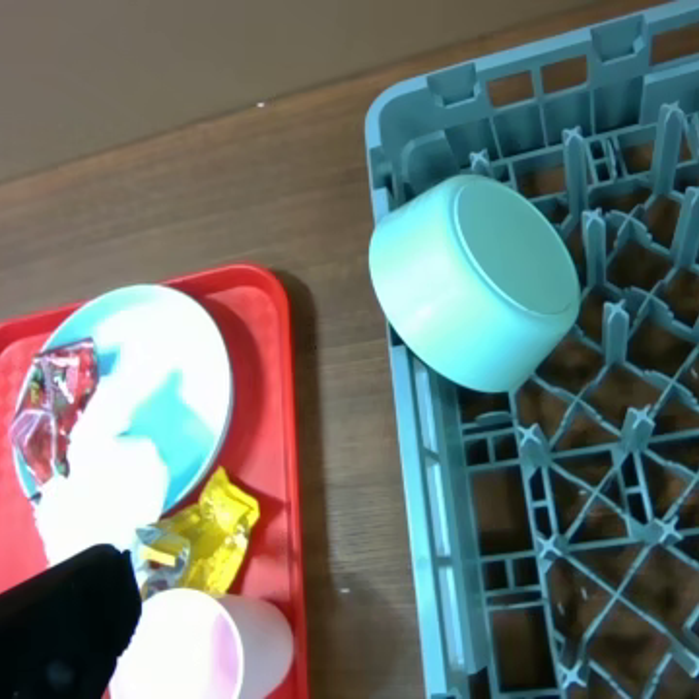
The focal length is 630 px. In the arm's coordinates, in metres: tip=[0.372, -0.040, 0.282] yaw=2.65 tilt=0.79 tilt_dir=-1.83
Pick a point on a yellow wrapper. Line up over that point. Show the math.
Yellow wrapper: at (212, 523)
Spot straight below the gripper: (542, 569)
Offset right in the picture ≈ -0.212 m
Offset up in the picture ≈ 0.027 m
Picture right, in the arm's axes = (cos(yaw), sin(yaw)) = (cos(2.65), sin(2.65)) = (-0.882, 0.472)
Picture up, in the arm's axes = (-sin(yaw), cos(yaw)) = (-0.472, -0.882)
Move = offset right · picture right + offset up · picture up = -0.212 · (-0.882, 0.472) + 0.027 · (-0.472, -0.882) = (0.174, -0.124) m
Target = tip + move = (0.372, -0.040) + (0.174, -0.124) = (0.546, -0.164) m
Distance to move = √(0.174² + (-0.124)²) = 0.214 m
Lined up before moving (within 0.02 m)? 0.214 ≥ 0.02, so no
